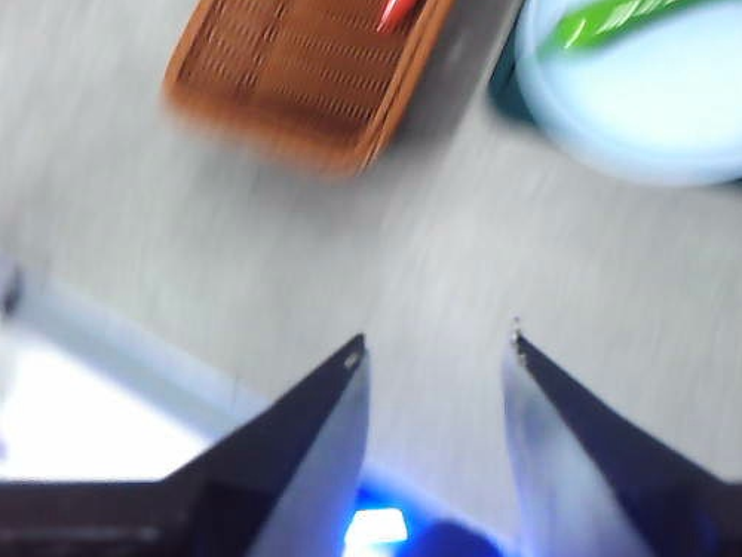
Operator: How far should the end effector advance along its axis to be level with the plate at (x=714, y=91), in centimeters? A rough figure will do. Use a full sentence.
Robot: The gripper's remaining advance to be level with the plate at (x=714, y=91) is 29 centimeters.
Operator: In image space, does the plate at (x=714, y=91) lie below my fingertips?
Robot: No.
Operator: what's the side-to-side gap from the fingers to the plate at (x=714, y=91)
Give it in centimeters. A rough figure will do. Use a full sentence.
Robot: The left-right offset of the plate at (x=714, y=91) with respect to the end effector is 16 centimeters to the right.
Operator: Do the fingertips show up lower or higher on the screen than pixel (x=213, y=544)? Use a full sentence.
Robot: In the image, the fingertips appear higher than pixel (x=213, y=544).
